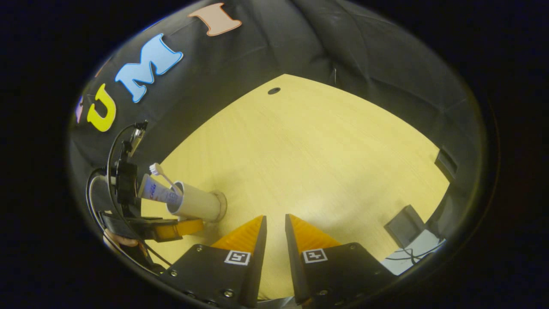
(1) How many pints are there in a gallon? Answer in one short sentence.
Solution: There are eight pints in a gallon.
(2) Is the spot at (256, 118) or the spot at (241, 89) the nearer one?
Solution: the spot at (256, 118)
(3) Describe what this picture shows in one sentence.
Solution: A fisheye view shows two orange-tipped gripper fingers over a light wooden table with a pale cylindrical container on the left, and colourful letters on dark fabric behind it.
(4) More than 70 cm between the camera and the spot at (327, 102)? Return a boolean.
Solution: false
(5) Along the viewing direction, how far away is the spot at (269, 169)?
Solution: 30.2 cm
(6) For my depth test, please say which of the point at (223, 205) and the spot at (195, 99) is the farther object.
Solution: the spot at (195, 99)
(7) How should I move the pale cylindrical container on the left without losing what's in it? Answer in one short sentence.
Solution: Hold it firmly around its sides and keep it upright as you move it.
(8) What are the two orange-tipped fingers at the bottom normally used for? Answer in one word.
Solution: Gripping
